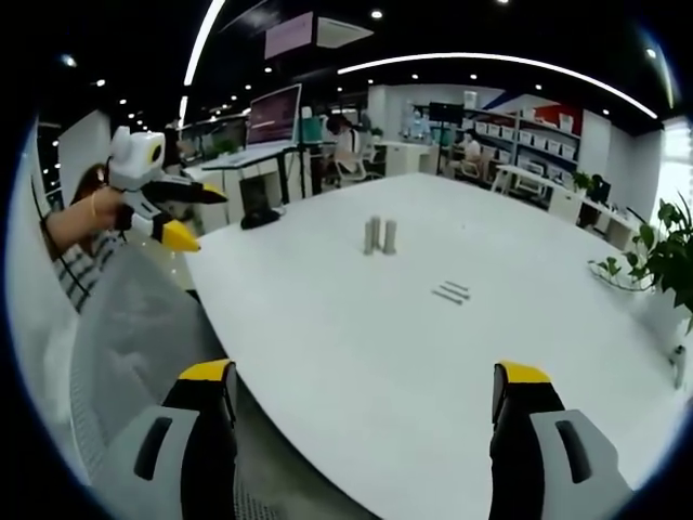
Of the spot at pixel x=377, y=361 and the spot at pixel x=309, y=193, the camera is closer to the spot at pixel x=377, y=361.
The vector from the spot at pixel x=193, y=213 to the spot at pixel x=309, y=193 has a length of 202 cm.
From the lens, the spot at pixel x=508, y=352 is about 23 cm away.
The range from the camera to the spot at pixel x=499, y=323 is 28 cm.
